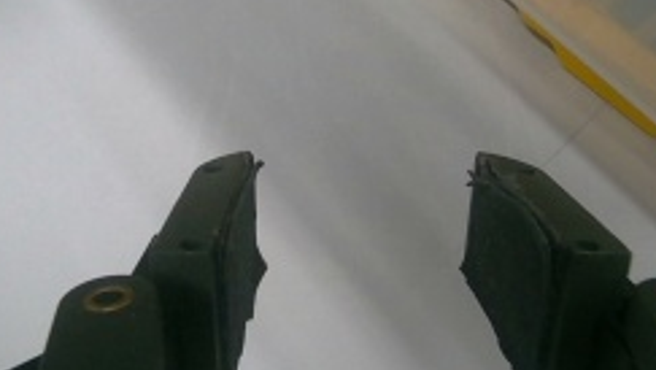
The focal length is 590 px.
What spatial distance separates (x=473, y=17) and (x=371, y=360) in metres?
0.161

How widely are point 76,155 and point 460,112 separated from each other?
173mm

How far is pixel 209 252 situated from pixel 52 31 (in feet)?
0.852

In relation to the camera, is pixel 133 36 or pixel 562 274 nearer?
pixel 562 274

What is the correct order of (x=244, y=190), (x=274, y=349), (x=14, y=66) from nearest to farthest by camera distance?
(x=244, y=190) < (x=274, y=349) < (x=14, y=66)

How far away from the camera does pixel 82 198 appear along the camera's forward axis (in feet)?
0.845

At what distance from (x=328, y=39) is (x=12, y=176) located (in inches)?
6.24

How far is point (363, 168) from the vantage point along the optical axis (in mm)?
252

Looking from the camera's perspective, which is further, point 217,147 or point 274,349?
point 217,147

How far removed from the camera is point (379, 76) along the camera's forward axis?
266 mm

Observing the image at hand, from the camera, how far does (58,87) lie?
277 mm

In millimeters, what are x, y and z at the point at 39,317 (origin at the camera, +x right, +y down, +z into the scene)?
(-121, 55, 241)

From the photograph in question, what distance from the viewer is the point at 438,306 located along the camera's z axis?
0.231 m

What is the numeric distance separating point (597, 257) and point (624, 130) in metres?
0.197

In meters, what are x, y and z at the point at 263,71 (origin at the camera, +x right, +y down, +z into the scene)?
(-0.030, -0.053, 0.272)

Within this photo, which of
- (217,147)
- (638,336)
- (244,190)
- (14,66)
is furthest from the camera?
(14,66)

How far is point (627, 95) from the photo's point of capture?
241mm

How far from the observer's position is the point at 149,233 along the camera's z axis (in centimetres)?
25.0

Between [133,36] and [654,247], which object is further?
[133,36]

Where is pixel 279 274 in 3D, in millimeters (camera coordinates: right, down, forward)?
(-20, 37, 240)

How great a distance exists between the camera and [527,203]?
88 mm

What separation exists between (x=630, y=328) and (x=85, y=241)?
22.8cm

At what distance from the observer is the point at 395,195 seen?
0.247m
